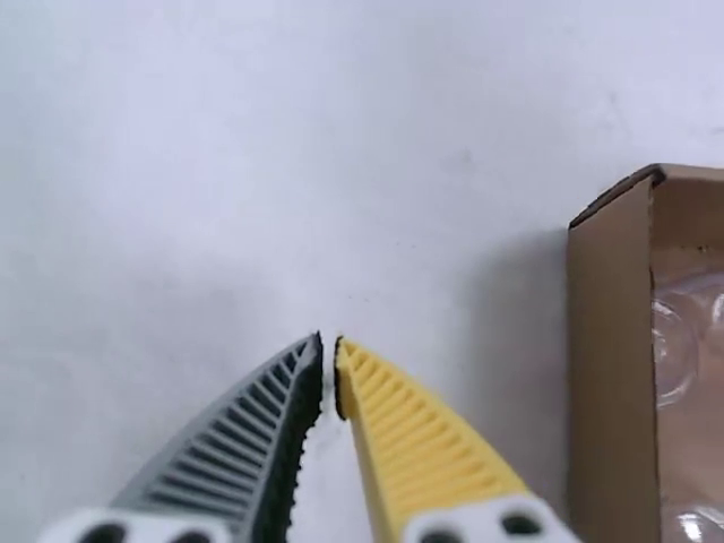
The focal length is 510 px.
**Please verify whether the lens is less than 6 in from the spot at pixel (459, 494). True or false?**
True.

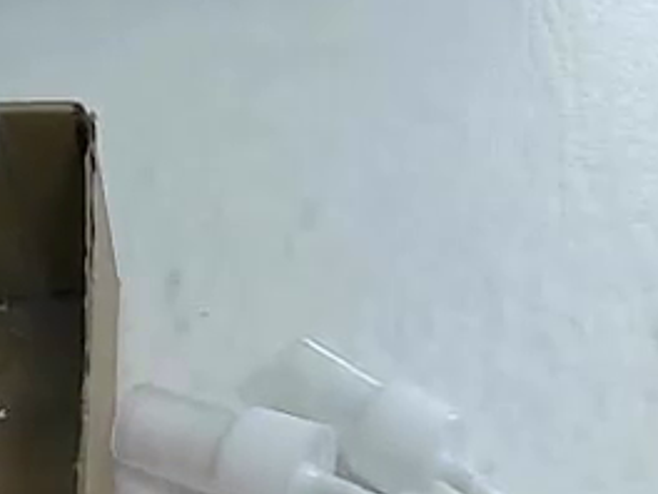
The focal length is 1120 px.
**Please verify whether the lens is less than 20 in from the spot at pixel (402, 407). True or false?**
True.

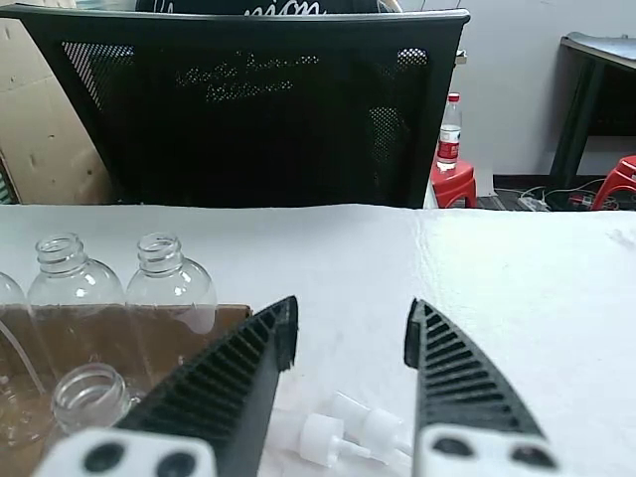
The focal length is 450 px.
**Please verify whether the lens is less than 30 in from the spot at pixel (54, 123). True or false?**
False.

